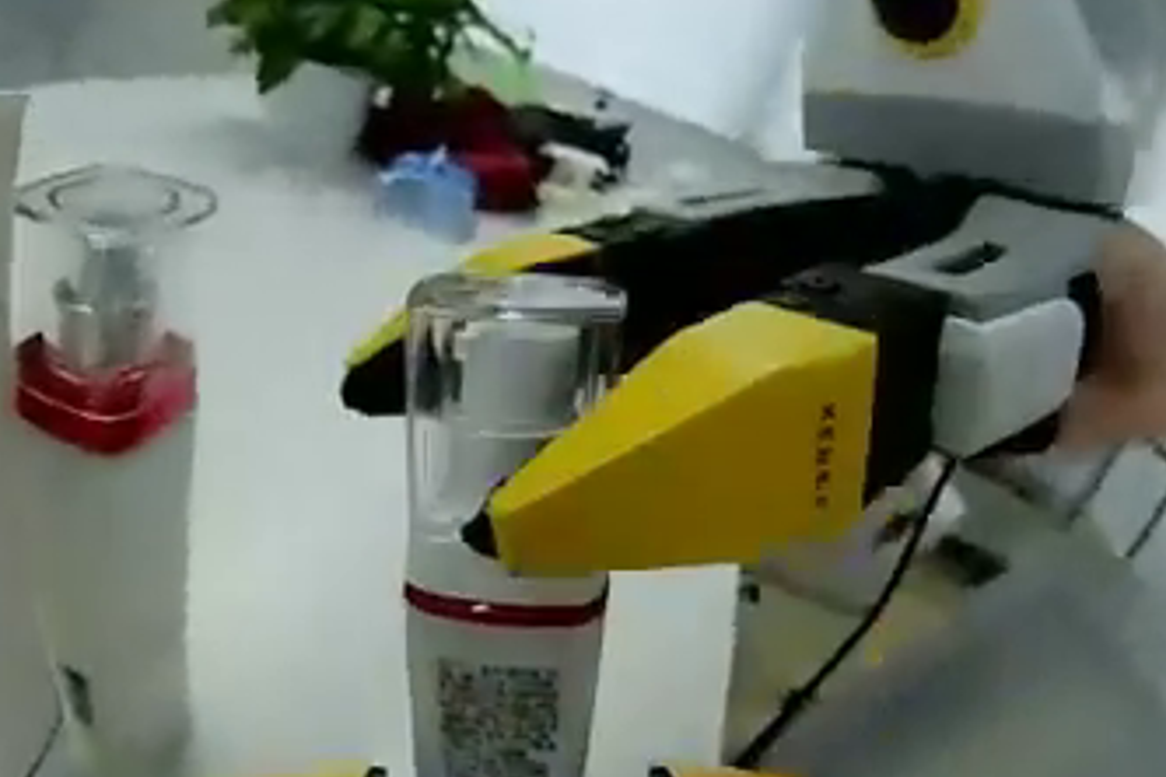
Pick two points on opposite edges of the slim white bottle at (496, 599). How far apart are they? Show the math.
True size ≈ 2.5 cm
Endpoints: (406, 595), (605, 605)
Size in the image = √((605 − 406)² + (605 − 595)²) = 199 px
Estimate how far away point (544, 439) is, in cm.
8.6
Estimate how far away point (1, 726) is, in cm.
13.7
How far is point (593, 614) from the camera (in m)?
0.093
